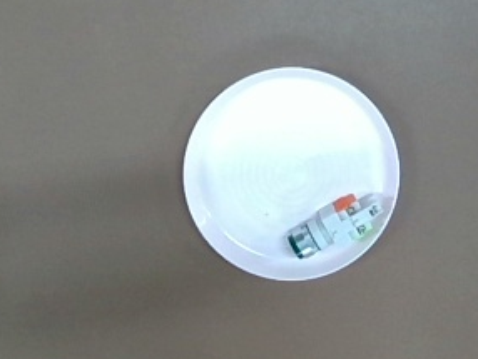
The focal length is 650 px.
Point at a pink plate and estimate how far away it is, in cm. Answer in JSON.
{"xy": [273, 159], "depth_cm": 54.4}
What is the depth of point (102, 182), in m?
0.569
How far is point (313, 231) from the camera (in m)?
0.533
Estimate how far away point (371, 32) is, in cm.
53.5
